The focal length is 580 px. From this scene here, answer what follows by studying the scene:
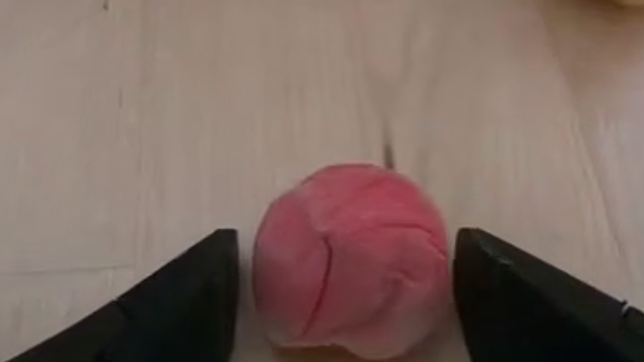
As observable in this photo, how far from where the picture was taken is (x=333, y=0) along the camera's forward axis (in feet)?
0.46

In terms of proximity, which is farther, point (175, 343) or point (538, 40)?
point (538, 40)

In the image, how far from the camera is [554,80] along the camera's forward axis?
133 mm

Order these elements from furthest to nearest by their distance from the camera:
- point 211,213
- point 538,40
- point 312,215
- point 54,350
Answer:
point 538,40, point 211,213, point 312,215, point 54,350

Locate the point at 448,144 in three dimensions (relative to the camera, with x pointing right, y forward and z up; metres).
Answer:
(0.026, 0.125, 0.008)

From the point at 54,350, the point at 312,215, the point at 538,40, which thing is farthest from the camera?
the point at 538,40

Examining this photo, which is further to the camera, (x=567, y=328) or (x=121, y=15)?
(x=121, y=15)

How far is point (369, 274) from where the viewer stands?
88 mm

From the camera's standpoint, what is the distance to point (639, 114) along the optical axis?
0.429 feet

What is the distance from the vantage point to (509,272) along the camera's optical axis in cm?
8.8

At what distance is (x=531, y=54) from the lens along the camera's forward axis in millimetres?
136

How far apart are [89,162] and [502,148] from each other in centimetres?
8.7

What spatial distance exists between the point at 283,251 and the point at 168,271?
0.02 m

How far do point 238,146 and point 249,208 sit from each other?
0.01 m

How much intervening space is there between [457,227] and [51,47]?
9.8 centimetres

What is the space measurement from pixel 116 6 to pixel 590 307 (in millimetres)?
117

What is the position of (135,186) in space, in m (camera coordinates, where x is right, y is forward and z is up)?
(-0.038, 0.117, -0.001)

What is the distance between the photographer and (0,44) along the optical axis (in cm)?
12.9

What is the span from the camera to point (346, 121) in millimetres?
126

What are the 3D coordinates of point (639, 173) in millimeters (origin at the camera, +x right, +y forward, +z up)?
(65, 125, 2)

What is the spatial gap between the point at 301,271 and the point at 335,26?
2.70 inches

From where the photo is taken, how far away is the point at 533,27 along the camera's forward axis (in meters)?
0.14
